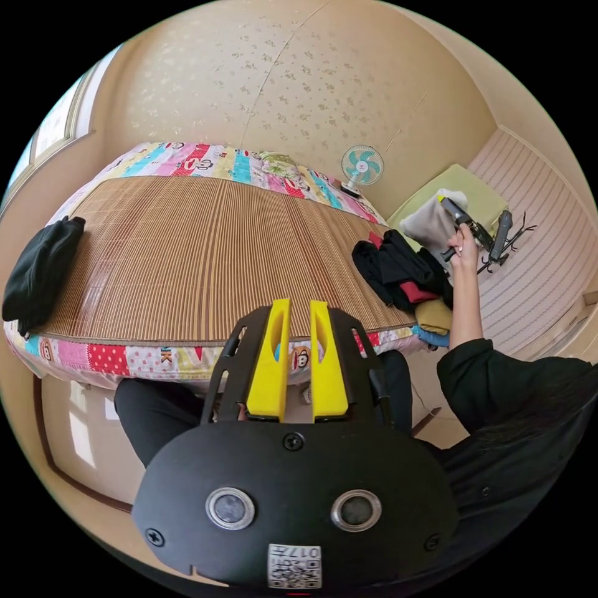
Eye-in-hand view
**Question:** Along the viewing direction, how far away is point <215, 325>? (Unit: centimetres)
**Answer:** 35.6 centimeters from the camera.

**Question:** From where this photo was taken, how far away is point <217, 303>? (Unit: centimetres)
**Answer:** 38.4 centimeters.

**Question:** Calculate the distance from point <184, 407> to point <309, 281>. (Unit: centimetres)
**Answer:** Roughly 48.7 centimeters.

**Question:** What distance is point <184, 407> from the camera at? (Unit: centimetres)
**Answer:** 29.3 centimeters.

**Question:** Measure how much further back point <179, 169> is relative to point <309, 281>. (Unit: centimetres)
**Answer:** Around 8.9 centimeters, I think.

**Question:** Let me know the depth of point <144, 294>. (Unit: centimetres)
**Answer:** I'd estimate 30.9 centimeters.

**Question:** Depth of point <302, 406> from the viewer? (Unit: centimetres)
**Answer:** Looks like 89.5 centimeters.

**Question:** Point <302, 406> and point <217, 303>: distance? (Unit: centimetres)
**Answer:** The distance is about 79.3 centimeters.

